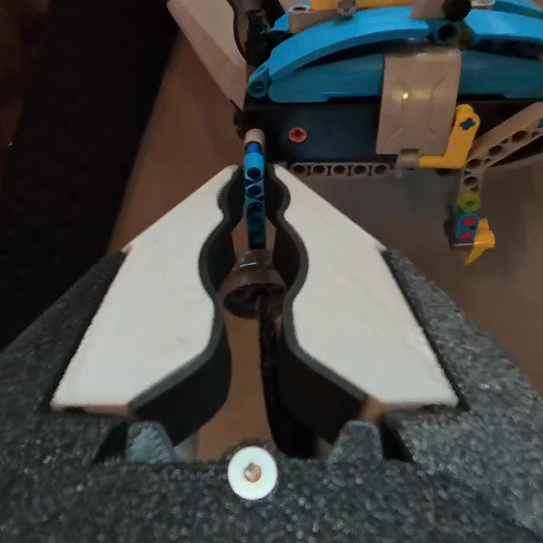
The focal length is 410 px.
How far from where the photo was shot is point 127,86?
0.838ft

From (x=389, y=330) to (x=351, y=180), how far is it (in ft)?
0.573

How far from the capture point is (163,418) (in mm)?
71

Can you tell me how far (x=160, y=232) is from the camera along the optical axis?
9.9 centimetres

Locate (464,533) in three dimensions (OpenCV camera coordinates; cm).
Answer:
(2.2, 2.9, 5.2)

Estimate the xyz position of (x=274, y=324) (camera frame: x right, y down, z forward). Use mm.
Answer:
(0, 16, 142)

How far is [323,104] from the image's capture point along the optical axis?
0.457 feet

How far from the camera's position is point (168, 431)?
7.5 cm

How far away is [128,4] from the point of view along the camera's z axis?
0.243 m

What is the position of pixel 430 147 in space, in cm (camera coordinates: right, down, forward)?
(5.5, -4.4, 14.0)

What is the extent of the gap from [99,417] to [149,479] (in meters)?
0.015

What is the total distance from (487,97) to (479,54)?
17mm

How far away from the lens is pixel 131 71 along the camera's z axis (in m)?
0.252

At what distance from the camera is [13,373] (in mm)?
70

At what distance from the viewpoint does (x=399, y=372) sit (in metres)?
0.072
